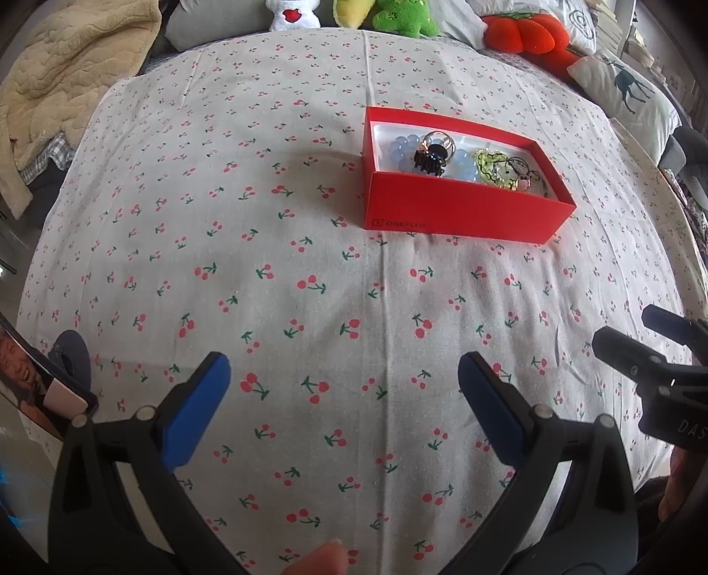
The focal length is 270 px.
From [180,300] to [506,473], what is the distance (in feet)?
0.814

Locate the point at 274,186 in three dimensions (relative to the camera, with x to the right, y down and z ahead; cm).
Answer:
(-5.6, -7.7, 21.3)

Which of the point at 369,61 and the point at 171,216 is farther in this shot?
the point at 369,61

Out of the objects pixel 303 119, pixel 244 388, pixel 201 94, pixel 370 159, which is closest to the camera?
pixel 244 388

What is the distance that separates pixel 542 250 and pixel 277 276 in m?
0.228

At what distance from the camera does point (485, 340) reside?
0.165 meters

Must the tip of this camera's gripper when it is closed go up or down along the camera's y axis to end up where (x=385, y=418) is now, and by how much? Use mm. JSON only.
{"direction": "down", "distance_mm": 43}

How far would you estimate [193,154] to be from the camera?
0.783 feet

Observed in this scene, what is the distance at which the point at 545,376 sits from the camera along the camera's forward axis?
0.475ft

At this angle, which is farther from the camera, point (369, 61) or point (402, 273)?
point (369, 61)

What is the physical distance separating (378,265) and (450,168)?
96 millimetres

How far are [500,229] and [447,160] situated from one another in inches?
2.76

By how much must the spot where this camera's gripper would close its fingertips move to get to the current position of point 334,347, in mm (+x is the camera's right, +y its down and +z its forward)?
(-4, 6, 28)

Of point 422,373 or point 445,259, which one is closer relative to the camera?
point 422,373

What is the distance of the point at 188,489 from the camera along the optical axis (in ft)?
0.358

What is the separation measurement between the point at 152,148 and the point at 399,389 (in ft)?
1.221

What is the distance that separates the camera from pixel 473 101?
0.304m

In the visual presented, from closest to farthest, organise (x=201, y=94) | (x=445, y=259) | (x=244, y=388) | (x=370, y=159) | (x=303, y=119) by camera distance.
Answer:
(x=244, y=388) → (x=370, y=159) → (x=445, y=259) → (x=303, y=119) → (x=201, y=94)

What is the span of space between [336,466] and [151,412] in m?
0.104

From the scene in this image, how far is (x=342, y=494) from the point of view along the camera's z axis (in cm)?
11.6

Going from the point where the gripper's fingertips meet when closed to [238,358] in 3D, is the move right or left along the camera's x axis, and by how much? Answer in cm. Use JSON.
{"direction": "left", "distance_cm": 6.3}

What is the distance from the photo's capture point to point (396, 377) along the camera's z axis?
0.150 m

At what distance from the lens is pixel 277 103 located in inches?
10.73

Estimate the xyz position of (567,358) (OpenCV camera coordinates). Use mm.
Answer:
(174, 61, 150)

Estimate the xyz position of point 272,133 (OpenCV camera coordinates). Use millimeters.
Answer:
(-73, -152, 250)

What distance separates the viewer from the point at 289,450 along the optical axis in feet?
0.418

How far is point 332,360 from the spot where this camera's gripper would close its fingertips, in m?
0.028
